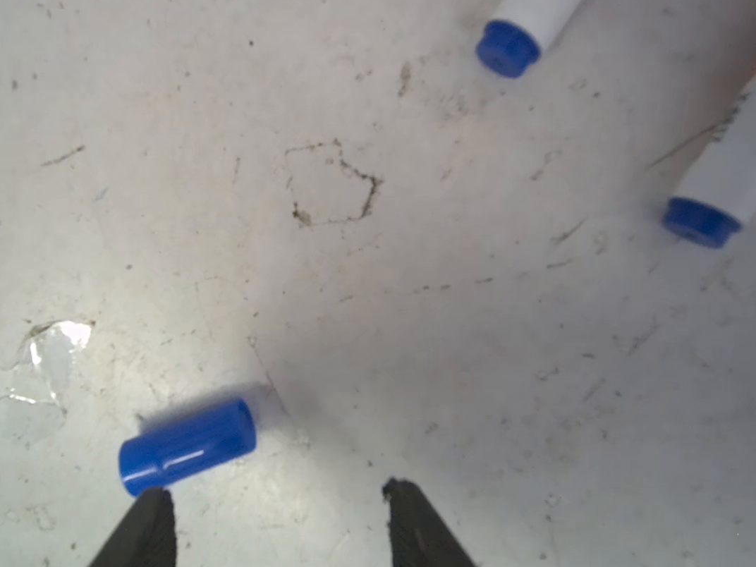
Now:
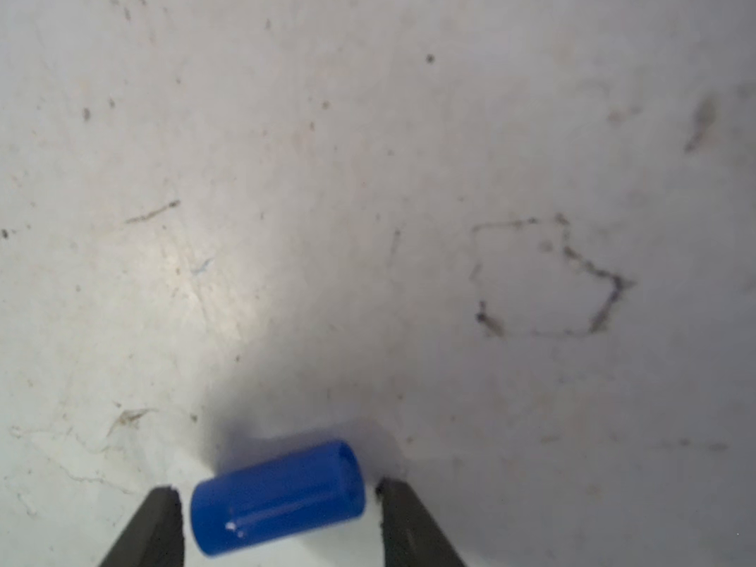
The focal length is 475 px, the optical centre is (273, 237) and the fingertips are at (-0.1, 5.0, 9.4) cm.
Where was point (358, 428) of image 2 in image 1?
[219, 310]
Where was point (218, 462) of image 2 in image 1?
[113, 359]
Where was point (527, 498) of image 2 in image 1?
[337, 348]
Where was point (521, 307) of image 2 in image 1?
[319, 204]
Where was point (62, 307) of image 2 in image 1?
out of view
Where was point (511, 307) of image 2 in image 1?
[313, 204]
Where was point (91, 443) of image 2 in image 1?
[2, 361]
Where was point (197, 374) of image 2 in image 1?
[96, 284]
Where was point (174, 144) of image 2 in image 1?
[81, 104]
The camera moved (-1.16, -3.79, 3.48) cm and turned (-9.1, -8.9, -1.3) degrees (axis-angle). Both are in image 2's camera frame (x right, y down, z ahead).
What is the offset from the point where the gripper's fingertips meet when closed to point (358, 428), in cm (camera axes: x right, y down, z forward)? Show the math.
Match in image 1: (219, 310)
Lens distortion: small
With the camera's turn undone = (219, 310) rotated by (9.1, 8.9, 1.3) degrees = (293, 233)
Disparity in y = 233 − 428 = -195 px
Pixels from centre = 233 − 237 = -4 px
Depth = (focal length × move down − pixels from centre × move ahead) / disparity = (475 × (-3.79) − (-4) × 3.48) / (-195) = (-1800.25 − (-13.92)) / (-195) = -1786.33 / (-195) = 9.2 cm
Right of the camera ≈ 1.6 cm
Down from the camera ≈ 3.5 cm
From the fingertips = (right, down, depth) − fingertips = (1.6, 3.5, 9.2) − (-0.1, 5.0, 9.4) = (1.7, -1.5, -0.2) cm
Would closing now pinch that exact spot? maybe
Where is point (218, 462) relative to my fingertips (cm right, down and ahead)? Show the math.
Match in image 1: (113, 359)
Lens distortion: small
With the camera's turn undone = (113, 359) rotated by (9.1, 8.9, 1.3) degrees = (193, 275)
Disparity in y = 275 − 462 = -187 px
Pixels from centre = 275 − 237 = 38 px
Depth = (focal length × move down − pixels from centre × move ahead) / disparity = (475 × (-3.79) − 38 × 3.48) / (-187) = (-1800.25 − 132.24) / (-187) = -1932.49 / (-187) = 10.3 cm
Right of the camera ≈ -1.2 cm
Down from the camera ≈ 4.6 cm
From the fingertips = (right, down, depth) − fingertips = (-1.2, 4.6, 10.3) − (-0.1, 5.0, 9.4) = (-1.1, -0.4, 0.9) cm
Would closing now pinch that exact spot? maybe
